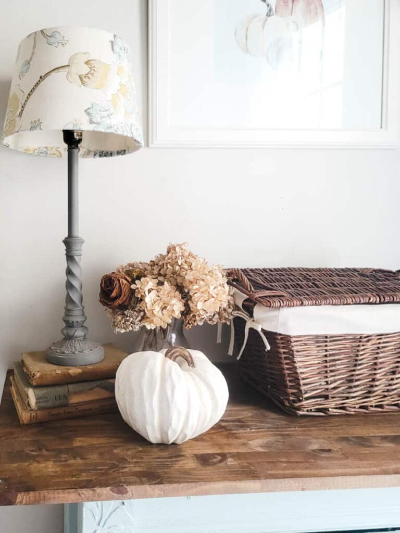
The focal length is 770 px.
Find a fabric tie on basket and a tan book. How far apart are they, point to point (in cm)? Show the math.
Fabric tie on basket: at (247, 327), depth: about 118.9 cm
Tan book: at (59, 411), depth: about 115.1 cm
Gap across the image: about 30.9 cm
Depth gap = 118.9 - 115.1 = 3.8 cm
Total distance = sqrt(gap across the image^2 + depth gap^2) = sqrt(30.9^2 + 3.8^2) = 31.1 cm
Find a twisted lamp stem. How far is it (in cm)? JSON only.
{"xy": [73, 283], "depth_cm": 123.2}
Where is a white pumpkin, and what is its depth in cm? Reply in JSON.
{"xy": [171, 394], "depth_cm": 103.2}
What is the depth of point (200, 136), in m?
1.406
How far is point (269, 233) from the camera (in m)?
1.461
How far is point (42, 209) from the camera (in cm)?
138.3
